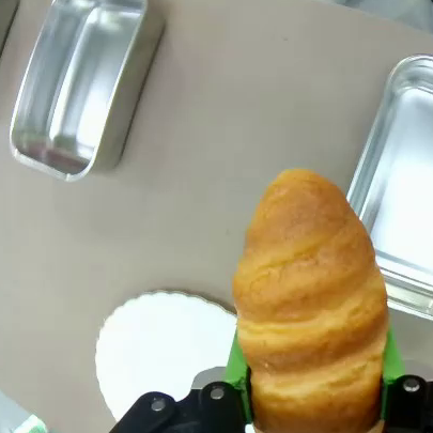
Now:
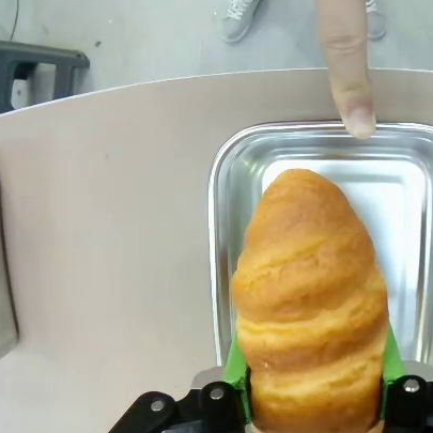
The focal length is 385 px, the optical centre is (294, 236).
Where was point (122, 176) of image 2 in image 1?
[292, 59]
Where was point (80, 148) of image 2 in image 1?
[262, 27]
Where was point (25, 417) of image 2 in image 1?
[77, 244]
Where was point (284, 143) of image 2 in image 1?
[432, 77]
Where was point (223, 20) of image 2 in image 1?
out of view
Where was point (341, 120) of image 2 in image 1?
out of view
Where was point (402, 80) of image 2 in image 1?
out of view
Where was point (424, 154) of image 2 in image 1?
out of view
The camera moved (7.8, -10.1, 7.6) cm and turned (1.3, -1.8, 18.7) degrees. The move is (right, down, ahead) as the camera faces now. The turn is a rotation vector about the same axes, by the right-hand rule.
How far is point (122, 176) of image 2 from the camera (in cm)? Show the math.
Same point in image 1: (292, 59)
Lens distortion: too large to triangulate
Depth by eye: about 24.5 cm
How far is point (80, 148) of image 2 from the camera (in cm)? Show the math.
Same point in image 1: (262, 27)
Lens distortion: too large to triangulate
Depth by eye: about 24.5 cm
